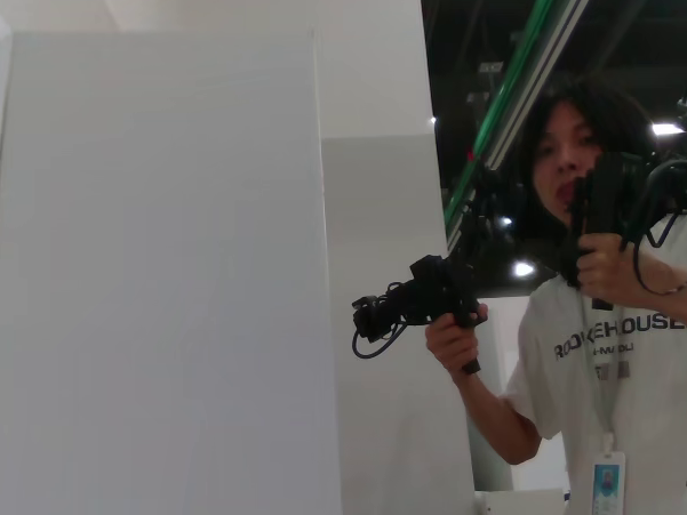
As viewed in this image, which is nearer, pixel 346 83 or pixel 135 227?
pixel 135 227

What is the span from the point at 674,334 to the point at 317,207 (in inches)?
20.47

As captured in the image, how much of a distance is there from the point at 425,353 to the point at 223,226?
1171 mm

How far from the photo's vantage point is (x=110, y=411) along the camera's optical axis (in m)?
0.765

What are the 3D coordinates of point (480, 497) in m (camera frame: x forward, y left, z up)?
(1.775, -0.347, -0.610)

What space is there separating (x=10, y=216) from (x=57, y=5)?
485 mm

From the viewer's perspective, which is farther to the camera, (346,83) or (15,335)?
(346,83)

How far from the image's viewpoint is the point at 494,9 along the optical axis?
5173 mm

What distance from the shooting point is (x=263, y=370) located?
2.604 feet

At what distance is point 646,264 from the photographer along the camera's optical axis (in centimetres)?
84.6

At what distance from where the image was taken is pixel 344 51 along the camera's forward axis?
2.200 metres

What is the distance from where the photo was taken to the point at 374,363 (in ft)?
6.230

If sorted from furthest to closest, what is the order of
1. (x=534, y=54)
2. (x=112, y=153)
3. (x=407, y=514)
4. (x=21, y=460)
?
(x=534, y=54) → (x=407, y=514) → (x=112, y=153) → (x=21, y=460)

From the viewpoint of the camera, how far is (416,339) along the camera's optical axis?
6.295 feet

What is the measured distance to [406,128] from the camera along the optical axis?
2.111m

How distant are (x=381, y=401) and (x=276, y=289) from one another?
1.116 metres

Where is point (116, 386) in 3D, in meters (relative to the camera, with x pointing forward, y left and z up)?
(0.774, 0.253, -0.144)
